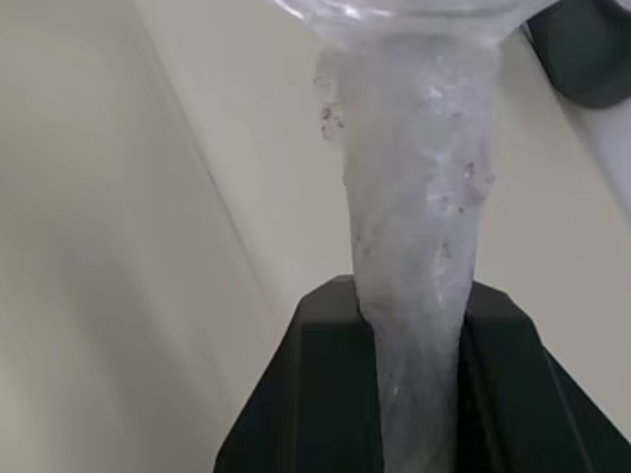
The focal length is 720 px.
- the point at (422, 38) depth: 78 mm
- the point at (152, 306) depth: 182 mm
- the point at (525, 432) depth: 64 mm
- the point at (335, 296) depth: 82 mm
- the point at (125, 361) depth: 170 mm
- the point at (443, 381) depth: 75 mm
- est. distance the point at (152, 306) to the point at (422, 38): 123 mm
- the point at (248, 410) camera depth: 67 mm
